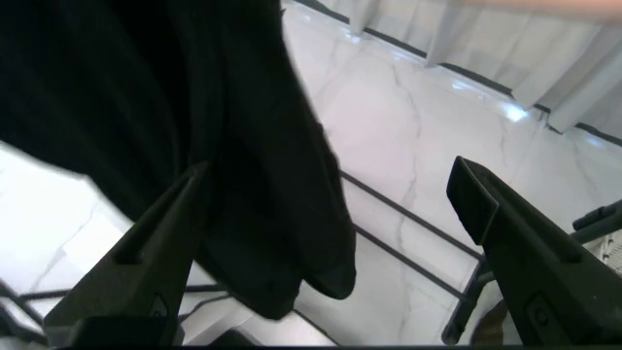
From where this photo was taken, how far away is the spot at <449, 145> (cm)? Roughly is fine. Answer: Approximately 119 cm.
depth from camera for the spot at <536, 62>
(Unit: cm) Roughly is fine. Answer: That's 115 cm.
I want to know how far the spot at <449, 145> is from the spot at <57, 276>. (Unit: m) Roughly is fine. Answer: That's roughly 1.40 m.
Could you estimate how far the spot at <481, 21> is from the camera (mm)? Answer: Roughly 1180 mm from the viewpoint.
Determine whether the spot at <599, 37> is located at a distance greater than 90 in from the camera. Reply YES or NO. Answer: NO.
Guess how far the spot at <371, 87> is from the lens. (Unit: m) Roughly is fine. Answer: That's 1.34 m.
